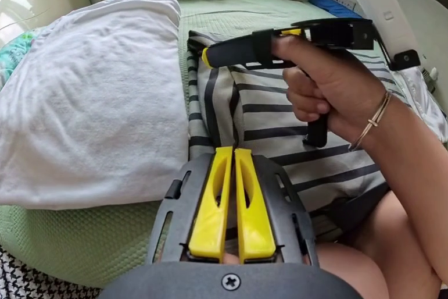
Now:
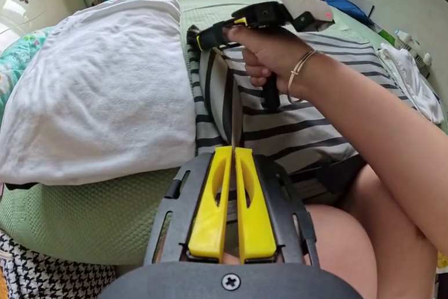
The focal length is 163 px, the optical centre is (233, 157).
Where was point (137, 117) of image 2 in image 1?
[118, 139]
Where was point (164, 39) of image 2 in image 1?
[158, 44]
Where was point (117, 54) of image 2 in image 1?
[102, 61]
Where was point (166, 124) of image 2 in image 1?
[152, 148]
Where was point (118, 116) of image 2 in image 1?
[97, 136]
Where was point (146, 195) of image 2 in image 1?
[130, 227]
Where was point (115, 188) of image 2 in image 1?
[98, 215]
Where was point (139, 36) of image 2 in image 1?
[130, 41]
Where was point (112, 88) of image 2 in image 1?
[92, 102]
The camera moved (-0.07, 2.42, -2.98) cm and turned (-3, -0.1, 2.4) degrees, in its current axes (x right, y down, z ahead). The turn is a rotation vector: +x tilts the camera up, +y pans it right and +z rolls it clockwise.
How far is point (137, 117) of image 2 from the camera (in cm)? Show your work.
Match in image 1: (118, 139)
Lens distortion: too large to triangulate
Depth by eye: about 15.3 cm
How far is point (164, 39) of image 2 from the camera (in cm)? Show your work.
Match in image 1: (158, 44)
Lens distortion: too large to triangulate
Depth by eye: about 19.5 cm
